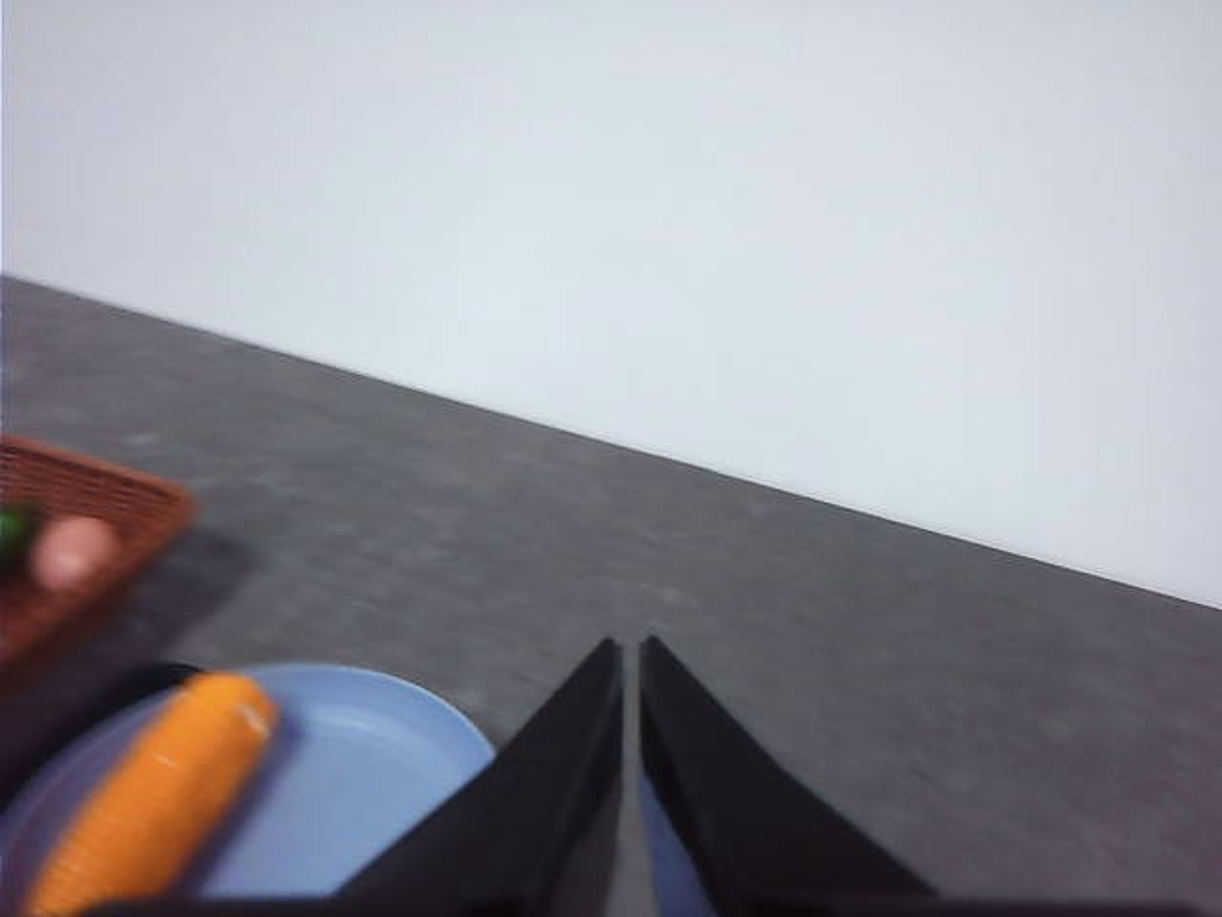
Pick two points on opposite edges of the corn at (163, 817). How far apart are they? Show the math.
Physical span: about 4.8 cm
Endpoints: (107, 772), (201, 847)
Apparent span = sqrt((201 - 107)^2 + (847 - 772)^2) = 120 px
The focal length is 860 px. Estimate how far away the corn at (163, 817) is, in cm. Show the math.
Depth = focal length * physical span / apparent span = 860 * 4.8 / 120 = 34.4 cm
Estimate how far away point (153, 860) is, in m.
0.328
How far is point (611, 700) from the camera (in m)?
0.101
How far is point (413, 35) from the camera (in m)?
0.686
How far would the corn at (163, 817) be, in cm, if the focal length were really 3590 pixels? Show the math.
Depth = focal length * physical span / apparent span = 3590 * 4.8 / 120 = 143.6 cm
